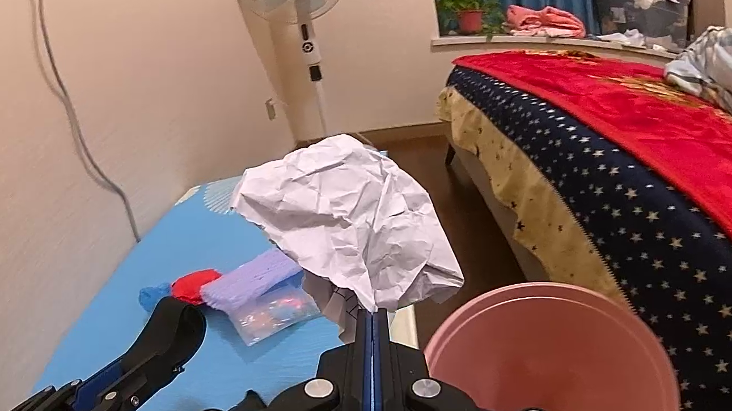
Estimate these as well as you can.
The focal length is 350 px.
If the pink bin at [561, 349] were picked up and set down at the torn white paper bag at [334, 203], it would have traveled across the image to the left.
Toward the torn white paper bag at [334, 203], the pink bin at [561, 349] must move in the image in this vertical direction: up.
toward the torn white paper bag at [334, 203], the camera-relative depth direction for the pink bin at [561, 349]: closer
